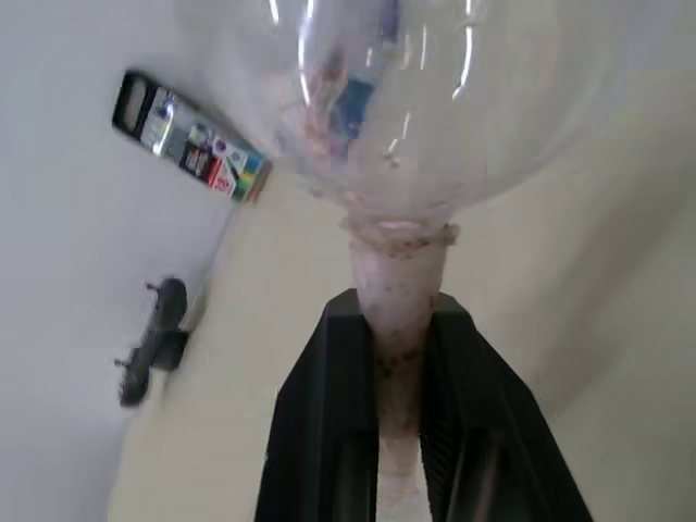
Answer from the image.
Question: In terms of distance from the camera, does point x=177, y=161 exceed point x=399, y=219?
A) No
B) Yes
Answer: B

Question: How far are point x=572, y=298 and point x=434, y=335 from each other?
A) 1 cm
B) 4 cm
C) 2 cm
D) 6 cm
Answer: D

Question: Tell me whether point x=572, y=298 is closer to the camera than point x=294, y=377.
A) No
B) Yes
Answer: A

Question: If you measured straight from point x=402, y=375 to point x=294, y=377 with a ruler, what would you get, in centimetres?
Answer: 2 cm.

Question: From this vantage point, how far off is point x=434, y=335?
A) 11 cm
B) 3 cm
C) 5 cm
D) 7 cm
Answer: D

